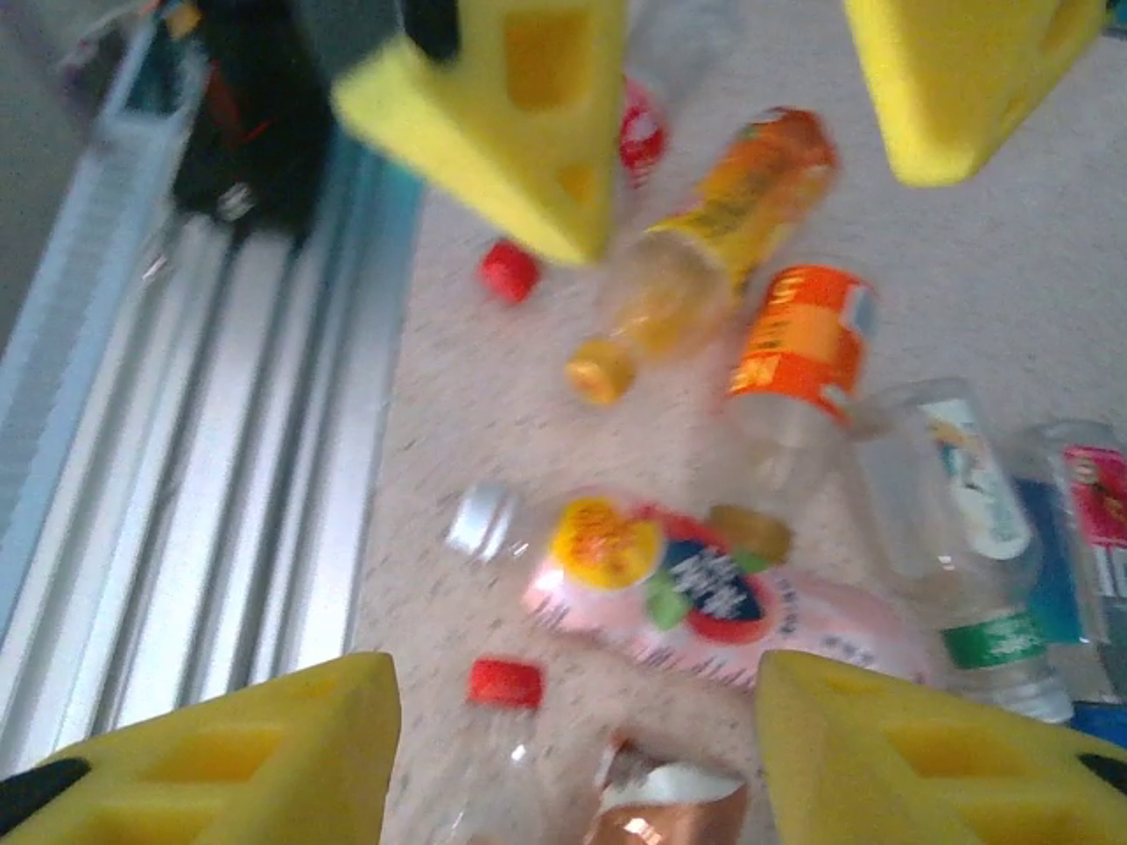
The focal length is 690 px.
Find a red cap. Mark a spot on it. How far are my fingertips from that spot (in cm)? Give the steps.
Where the fingertips would meet: pixel (576, 685), depth ≈ 9.3 cm
Red cap: pixel (502, 682), depth ≈ 26.1 cm
Ahead = object depth − fingertip depth = 26.1 − 9.3 = 16.8 cm
Right of the fingertips ≈ -2.5 cm
Down from the fingertips ≈ 6.1 cm
Total distance = √(ahead² + right² + down²) = √(16.8² + (-2.5)² + 6.1²) = 18.0 cm
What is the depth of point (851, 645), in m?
0.274
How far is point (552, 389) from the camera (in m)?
0.357
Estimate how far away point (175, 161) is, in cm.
36.5
